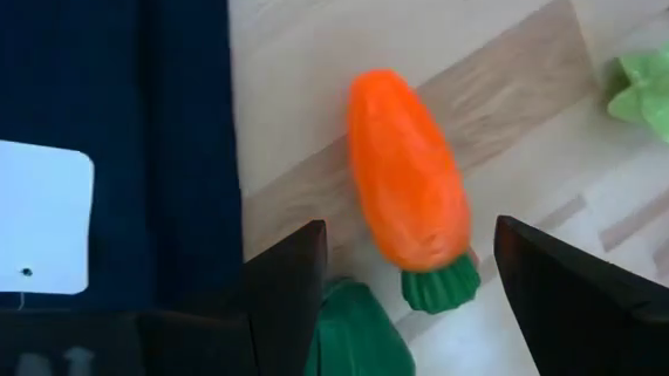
**State whether the orange carrot @ (408,183) lies to the right or left of the white label @ (40,218) as seen in the image.**
right

**gripper goes 0.02 m forward, fingertips short of the white label @ (40,218)?**
no

